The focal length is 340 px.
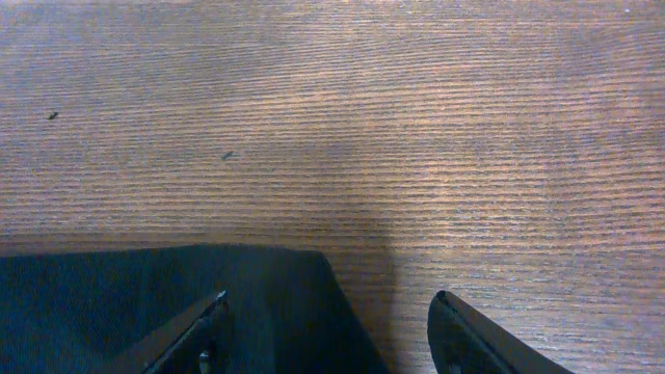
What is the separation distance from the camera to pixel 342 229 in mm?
126

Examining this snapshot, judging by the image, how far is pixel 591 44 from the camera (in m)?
0.134

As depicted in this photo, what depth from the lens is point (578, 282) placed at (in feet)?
0.375

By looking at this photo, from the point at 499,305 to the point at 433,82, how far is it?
8.7cm

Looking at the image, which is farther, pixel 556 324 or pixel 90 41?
pixel 90 41

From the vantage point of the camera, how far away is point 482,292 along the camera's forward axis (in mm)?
116

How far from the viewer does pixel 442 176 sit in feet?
0.417

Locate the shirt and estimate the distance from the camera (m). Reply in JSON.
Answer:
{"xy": [156, 301], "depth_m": 0.119}

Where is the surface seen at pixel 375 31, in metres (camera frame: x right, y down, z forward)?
(0.020, -0.066, 0.144)

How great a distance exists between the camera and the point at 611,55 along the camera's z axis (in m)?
0.133

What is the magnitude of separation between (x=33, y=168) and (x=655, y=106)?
251 mm

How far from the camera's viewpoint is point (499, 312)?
114 mm

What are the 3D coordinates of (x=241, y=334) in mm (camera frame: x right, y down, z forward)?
(-29, 49, 112)

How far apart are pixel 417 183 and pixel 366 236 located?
0.091 ft

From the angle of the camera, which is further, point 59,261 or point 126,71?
point 126,71

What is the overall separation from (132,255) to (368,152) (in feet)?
0.317

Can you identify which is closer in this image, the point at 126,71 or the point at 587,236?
the point at 587,236

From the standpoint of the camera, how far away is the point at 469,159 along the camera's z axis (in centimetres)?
12.8
